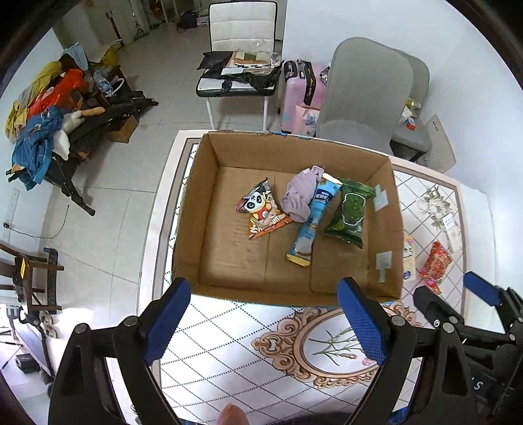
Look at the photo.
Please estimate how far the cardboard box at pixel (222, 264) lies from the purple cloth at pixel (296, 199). About 173 millimetres apart.
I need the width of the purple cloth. It measures about 50 millimetres.
